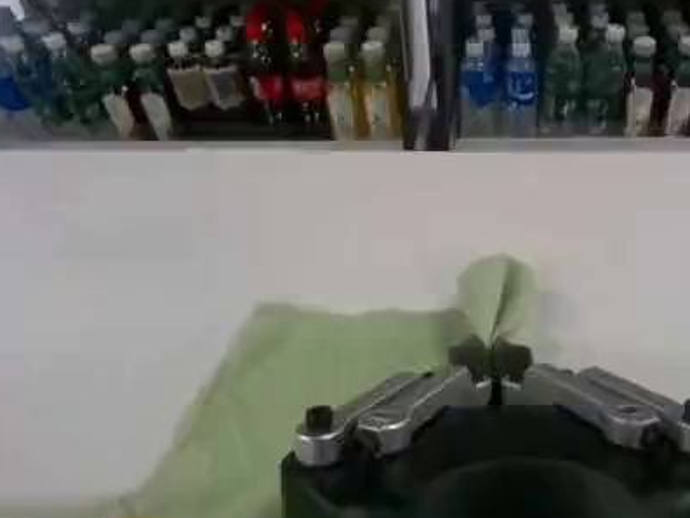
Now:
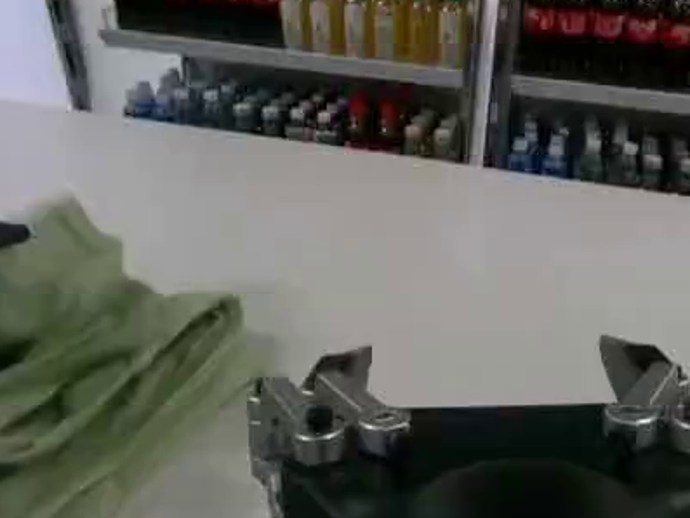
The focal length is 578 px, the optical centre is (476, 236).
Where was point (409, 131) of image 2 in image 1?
[328, 51]
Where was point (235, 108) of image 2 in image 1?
[93, 53]
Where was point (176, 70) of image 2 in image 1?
[8, 8]
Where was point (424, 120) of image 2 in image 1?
[346, 34]
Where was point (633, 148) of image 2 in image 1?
[618, 32]
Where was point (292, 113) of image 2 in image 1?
[172, 50]
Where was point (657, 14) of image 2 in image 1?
out of view
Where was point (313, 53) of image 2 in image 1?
out of view
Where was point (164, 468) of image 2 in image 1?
out of view
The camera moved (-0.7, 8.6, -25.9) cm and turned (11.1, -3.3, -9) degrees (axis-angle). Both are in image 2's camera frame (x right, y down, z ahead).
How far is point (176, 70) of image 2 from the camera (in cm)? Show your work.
In image 1: (8, 8)
Lens distortion: too large to triangulate
Depth by eye ≈ 161.0 cm
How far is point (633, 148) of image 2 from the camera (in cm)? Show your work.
In image 1: (618, 32)
Lens distortion: small
Corrected for the turn = (618, 32) rotated by (-11.1, 3.3, 9) degrees = (668, 175)
Disparity in x = 668 - 633 = 35 px
Pixels from centre = 668 - 476 = 192 px
Depth = (focal length * move right - pixels from centre * move ahead) / disparity = (578 * (-0.7) - 192 * (-25.9)) / 35 = (-404.6 - (-4972.8)) / 35 = 4568.2 / 35 = 130.5 cm
